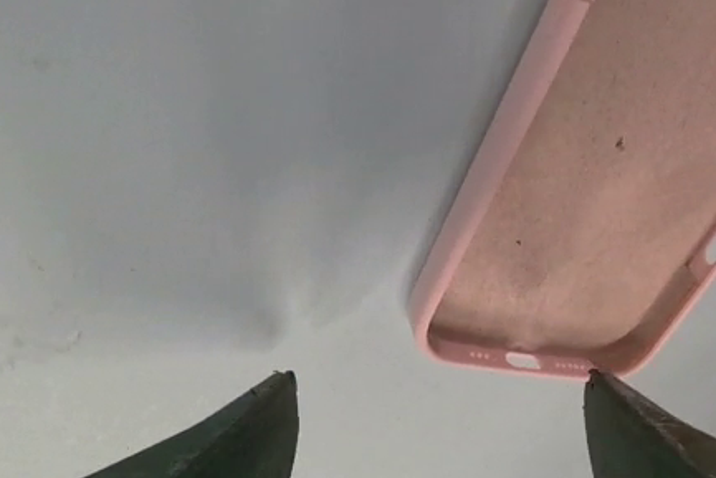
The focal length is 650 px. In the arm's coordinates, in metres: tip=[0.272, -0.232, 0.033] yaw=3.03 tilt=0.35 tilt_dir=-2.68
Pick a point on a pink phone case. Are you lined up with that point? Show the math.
Pink phone case: pixel (693, 55)
Where the gripper would land: (420, 341)
Offset right in the picture ≈ 0.066 m
Offset up in the picture ≈ 0.061 m
Picture right, in the arm's axes = (cos(yaw), sin(yaw)) = (cos(3.03), sin(3.03)) = (-0.994, 0.111)
Picture up, in the arm's axes = (-sin(yaw), cos(yaw)) = (-0.111, -0.994)
Move = offset right × picture right + offset up × picture up = 0.066 × (-0.994, 0.111) + 0.061 × (-0.111, -0.994) = (-0.072, -0.053) m
Target = tip + move = (0.272, -0.232) + (-0.072, -0.053) = (0.200, -0.285) m
Length of the move = √((-0.072)² + (-0.053)²) = 0.089 m
Lined up (within 0.02 m)? 0.089 ≥ 0.02, so no
